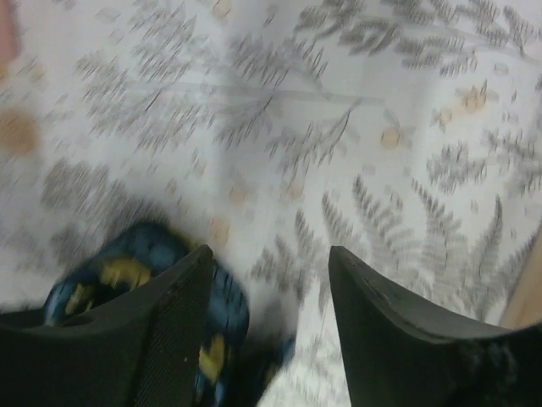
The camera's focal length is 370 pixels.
From where this photo was taken, how far away is the spot at pixel (55, 69)? A rough figure will do.
Its depth is about 21 cm.
What's the range from the camera to the spot at pixel (495, 309)? A rough figure will do.
The spot at pixel (495, 309) sits about 20 cm away.
Report the depth value at the spot at pixel (337, 41). A rough figure will do.
Maybe 18 cm.
Distance of the spot at pixel (135, 79) from the lens? A rough figure will do.
The camera is 20 cm from the spot at pixel (135, 79).
Where along the depth axis is the spot at pixel (250, 199), counting from the camera? A rough figure will do.
Its depth is about 21 cm.
